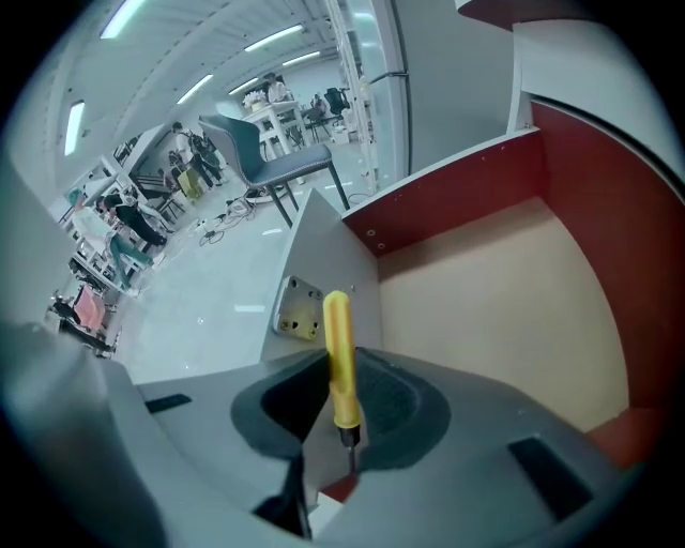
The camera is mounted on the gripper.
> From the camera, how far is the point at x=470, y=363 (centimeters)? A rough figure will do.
13
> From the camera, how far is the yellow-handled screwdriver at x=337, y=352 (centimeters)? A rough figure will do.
10
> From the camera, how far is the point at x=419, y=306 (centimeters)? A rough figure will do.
19
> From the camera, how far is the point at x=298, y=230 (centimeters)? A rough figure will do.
14
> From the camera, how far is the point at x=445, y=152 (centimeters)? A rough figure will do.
40
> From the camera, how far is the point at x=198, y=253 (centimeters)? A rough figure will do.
132
